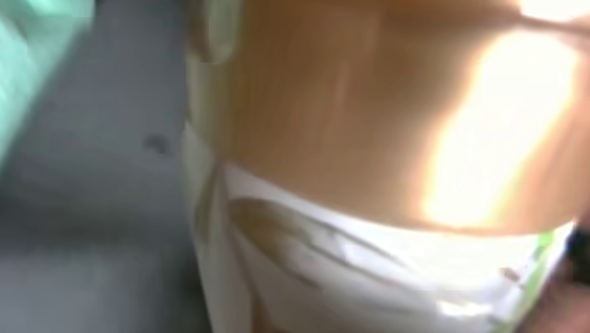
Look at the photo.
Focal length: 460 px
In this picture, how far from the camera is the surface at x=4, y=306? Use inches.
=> Maybe 5.8 inches.
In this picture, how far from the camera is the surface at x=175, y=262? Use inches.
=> Maybe 6.0 inches.
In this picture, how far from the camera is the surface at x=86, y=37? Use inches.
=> Maybe 4.9 inches.
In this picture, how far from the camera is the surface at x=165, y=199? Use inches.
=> Maybe 5.7 inches.
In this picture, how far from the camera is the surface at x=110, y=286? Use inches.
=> Maybe 6.0 inches.
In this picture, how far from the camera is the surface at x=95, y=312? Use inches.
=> Maybe 6.1 inches.
